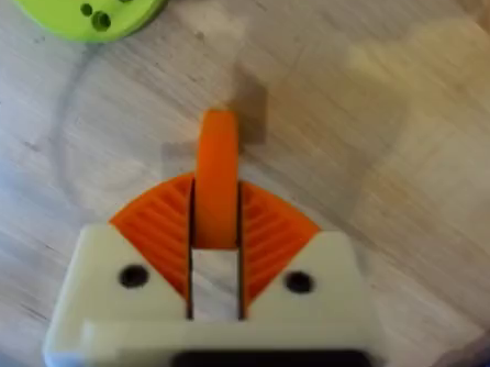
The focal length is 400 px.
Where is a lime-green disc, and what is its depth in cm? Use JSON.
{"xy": [97, 14], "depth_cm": 20.7}
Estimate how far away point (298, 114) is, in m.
0.241
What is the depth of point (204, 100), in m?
0.240
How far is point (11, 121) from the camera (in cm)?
25.0
